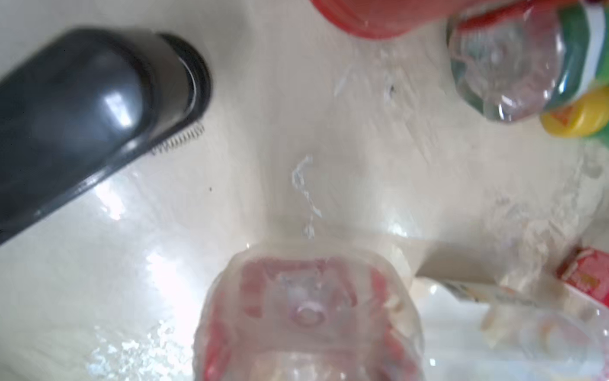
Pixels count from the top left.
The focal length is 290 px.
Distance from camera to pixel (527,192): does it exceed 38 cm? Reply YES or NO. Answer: NO
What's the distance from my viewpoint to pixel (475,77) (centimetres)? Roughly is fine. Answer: Roughly 15 cm.
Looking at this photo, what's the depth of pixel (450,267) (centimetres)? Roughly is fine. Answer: 21 cm from the camera.
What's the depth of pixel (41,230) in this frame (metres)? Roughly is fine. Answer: 0.14 m.
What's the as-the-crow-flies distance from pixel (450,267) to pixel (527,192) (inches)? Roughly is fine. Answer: 3 in
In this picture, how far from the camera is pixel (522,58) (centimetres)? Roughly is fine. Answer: It's 12 cm away.
